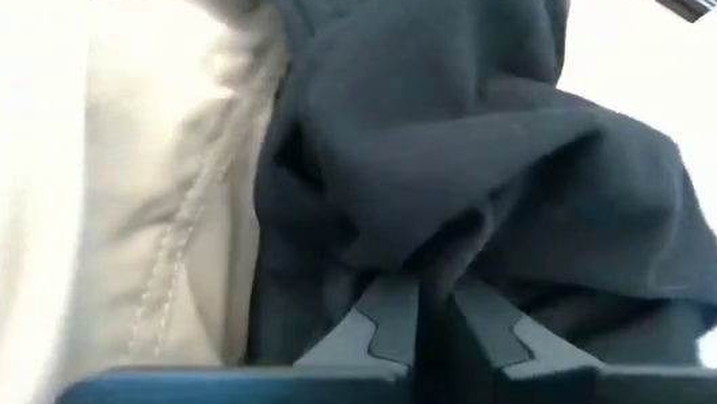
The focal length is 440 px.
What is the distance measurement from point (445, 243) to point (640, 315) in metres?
0.057

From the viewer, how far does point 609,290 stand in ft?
0.335

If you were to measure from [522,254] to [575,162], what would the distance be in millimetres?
26

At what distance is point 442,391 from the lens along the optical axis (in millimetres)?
82

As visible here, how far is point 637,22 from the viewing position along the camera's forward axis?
0.426 metres

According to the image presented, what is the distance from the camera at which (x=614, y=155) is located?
0.325 ft

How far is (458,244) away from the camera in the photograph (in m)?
0.094

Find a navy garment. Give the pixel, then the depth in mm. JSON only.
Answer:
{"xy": [412, 246], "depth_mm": 95}

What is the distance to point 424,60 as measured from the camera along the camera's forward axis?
118 mm

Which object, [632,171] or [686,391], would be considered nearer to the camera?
[686,391]

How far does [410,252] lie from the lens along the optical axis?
0.311 ft

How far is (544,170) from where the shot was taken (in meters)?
0.104

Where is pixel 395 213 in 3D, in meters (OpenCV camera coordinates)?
(0.008, 0.003, 0.096)

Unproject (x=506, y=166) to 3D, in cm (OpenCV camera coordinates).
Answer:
(3.2, -0.8, 9.3)

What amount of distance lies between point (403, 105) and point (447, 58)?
1.9 cm

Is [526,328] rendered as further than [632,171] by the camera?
No

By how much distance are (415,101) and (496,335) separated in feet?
0.228

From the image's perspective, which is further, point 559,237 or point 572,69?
point 572,69
